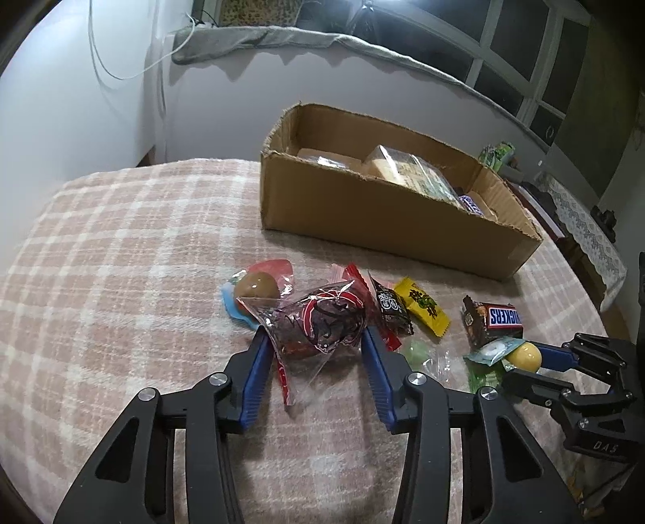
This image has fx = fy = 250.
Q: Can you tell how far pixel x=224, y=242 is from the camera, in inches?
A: Looks like 6.6 in.
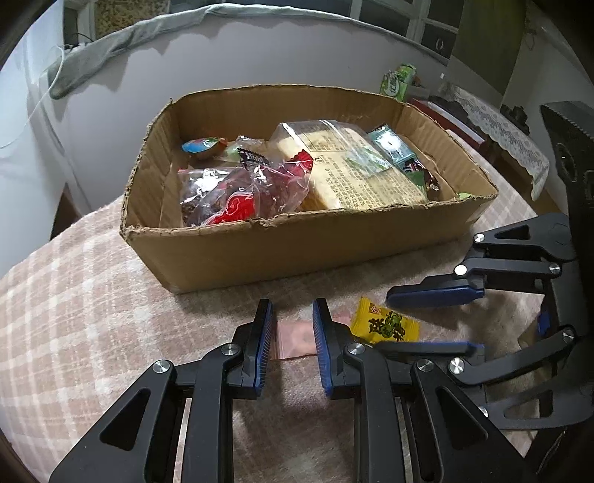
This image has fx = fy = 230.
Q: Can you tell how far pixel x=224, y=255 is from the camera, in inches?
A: Looks like 3.8 in.
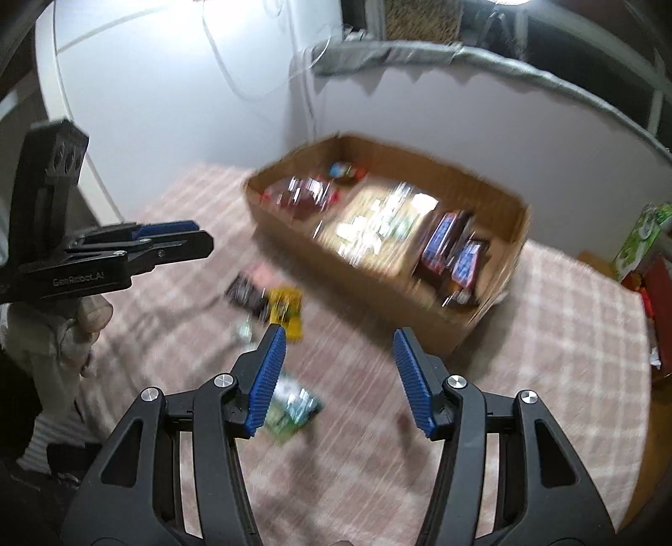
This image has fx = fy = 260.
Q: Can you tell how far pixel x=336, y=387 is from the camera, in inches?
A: Looks like 6.8 in.
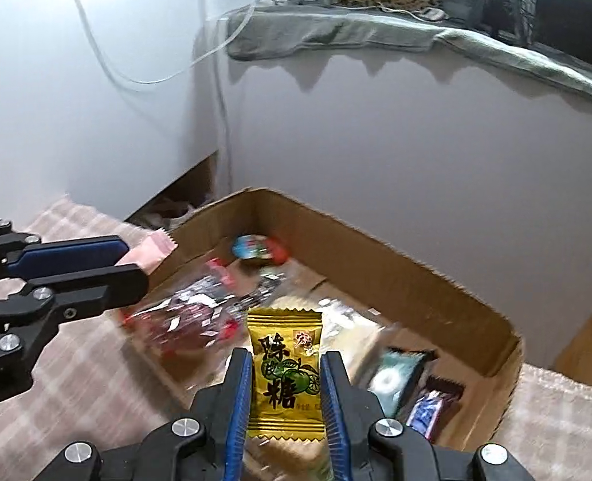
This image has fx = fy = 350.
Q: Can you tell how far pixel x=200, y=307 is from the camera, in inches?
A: Looks like 8.7 in.
